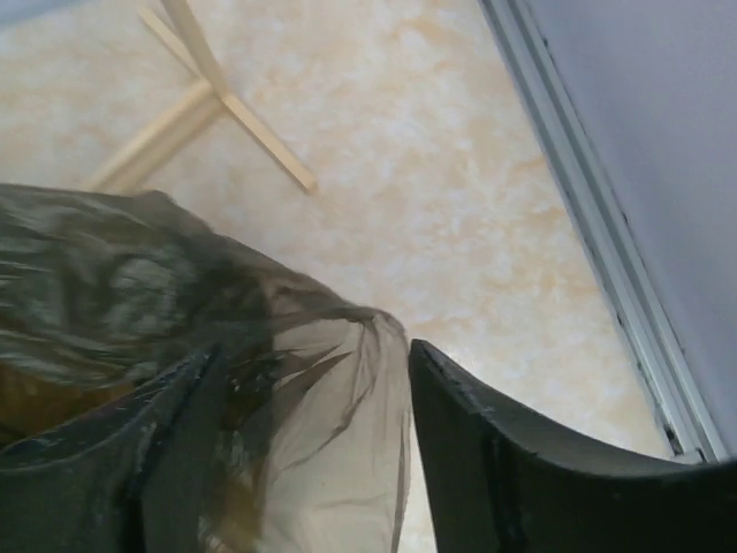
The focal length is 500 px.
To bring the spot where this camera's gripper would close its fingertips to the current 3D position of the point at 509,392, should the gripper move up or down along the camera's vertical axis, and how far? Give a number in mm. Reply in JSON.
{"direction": "down", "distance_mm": 78}

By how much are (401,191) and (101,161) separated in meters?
0.304

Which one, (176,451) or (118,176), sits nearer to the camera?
(176,451)

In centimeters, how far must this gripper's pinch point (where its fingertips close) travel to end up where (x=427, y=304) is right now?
31.2

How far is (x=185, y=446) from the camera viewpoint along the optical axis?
0.330ft

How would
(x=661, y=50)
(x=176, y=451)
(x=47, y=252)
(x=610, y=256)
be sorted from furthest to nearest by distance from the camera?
(x=610, y=256)
(x=661, y=50)
(x=47, y=252)
(x=176, y=451)

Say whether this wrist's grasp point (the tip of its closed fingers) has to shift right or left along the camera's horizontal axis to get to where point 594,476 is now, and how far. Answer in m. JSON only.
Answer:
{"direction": "right", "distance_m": 0.037}

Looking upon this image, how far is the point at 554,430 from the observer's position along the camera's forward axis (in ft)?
0.285

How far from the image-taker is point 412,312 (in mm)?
451

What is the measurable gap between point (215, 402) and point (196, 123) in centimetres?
41.4

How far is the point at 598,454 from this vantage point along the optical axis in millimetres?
73

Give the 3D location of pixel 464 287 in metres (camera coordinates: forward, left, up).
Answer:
(0.455, -0.085, -0.010)

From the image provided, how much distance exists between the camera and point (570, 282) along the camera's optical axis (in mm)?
455

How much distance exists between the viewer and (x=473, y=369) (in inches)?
17.37

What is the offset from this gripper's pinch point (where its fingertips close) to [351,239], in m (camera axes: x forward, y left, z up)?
(0.318, 0.001, 0.056)

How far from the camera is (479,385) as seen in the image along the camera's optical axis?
0.354 feet

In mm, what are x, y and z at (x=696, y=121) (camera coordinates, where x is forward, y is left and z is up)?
(390, -244, 116)

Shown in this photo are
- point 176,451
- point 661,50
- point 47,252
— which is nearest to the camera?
point 176,451

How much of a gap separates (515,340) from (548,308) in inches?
1.64

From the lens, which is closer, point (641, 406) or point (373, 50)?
point (641, 406)

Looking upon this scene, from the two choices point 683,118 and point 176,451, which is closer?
point 176,451

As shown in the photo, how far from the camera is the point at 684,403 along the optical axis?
43.8cm

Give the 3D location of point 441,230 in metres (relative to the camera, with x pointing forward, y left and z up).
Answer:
(0.466, -0.066, 0.042)

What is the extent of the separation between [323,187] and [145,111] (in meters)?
0.205

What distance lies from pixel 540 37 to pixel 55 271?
54.0cm

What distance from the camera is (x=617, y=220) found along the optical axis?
19.37 inches

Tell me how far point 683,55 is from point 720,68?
0.110 ft
